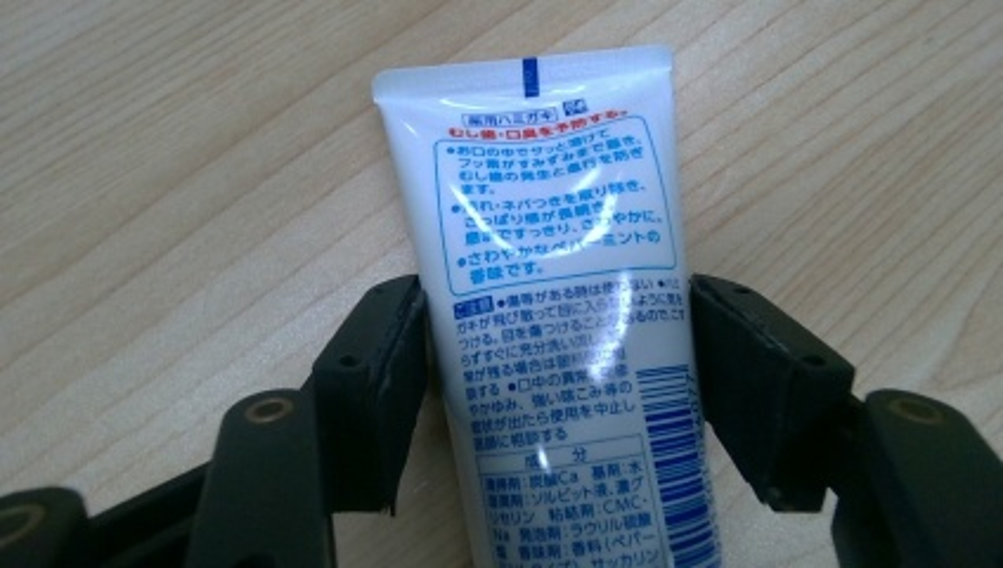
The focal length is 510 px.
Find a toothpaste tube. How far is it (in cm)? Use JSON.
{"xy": [557, 294], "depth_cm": 8.4}
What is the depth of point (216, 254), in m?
0.109
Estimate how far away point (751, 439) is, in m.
0.074
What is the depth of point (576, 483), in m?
0.077
